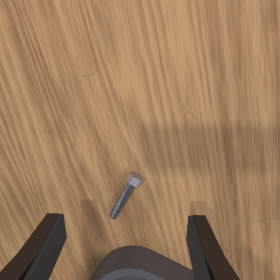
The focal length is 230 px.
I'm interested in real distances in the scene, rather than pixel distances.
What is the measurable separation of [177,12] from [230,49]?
0.118ft

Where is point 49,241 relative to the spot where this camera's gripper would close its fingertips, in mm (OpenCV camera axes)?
(-33, -1, -20)

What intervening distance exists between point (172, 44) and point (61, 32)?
6.4 cm

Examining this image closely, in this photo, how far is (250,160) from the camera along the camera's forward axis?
153 mm

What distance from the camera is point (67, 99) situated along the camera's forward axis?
5.74 inches

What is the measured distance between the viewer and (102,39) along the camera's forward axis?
0.438 feet

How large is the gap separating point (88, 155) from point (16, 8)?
9.4 centimetres

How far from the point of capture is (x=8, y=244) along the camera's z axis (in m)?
0.186

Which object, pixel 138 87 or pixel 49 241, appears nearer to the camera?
pixel 49 241

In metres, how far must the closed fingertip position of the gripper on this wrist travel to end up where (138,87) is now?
0.080

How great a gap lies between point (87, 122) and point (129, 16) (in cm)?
6.7

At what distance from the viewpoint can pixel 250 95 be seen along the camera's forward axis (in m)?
0.139

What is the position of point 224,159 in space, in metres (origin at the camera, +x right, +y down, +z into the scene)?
(0.055, 0.013, 0.154)

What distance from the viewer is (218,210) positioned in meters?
0.167

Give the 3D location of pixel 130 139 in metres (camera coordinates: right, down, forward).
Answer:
(-0.006, 0.000, 0.152)

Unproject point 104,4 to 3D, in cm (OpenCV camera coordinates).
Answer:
(-1.9, -7.4, 12.8)

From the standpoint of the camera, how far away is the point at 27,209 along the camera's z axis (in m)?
0.174

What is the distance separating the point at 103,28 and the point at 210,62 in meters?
0.064

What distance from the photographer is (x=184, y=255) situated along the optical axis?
18.1cm

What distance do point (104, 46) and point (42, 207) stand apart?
12.1 cm

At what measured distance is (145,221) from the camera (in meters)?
0.173
